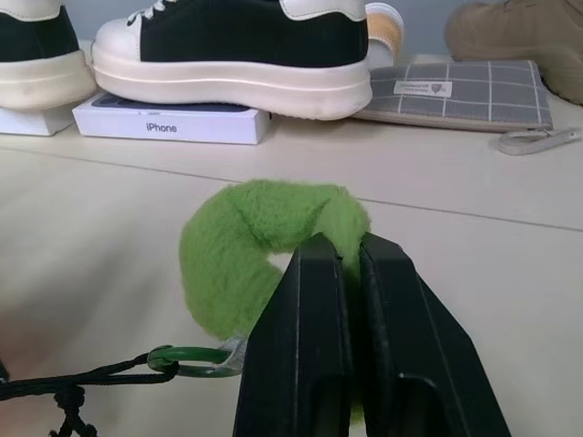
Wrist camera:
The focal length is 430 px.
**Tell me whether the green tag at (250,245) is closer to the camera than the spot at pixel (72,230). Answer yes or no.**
Yes.

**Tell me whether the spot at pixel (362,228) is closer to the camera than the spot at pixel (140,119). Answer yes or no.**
Yes.

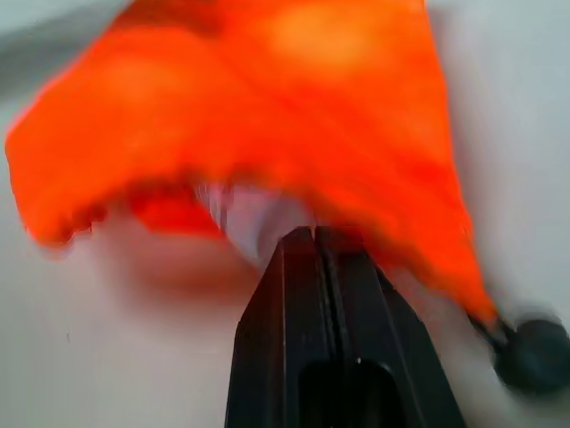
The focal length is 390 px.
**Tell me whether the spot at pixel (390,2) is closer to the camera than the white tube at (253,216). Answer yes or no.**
No.

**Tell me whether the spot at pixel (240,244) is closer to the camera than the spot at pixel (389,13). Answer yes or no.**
Yes.

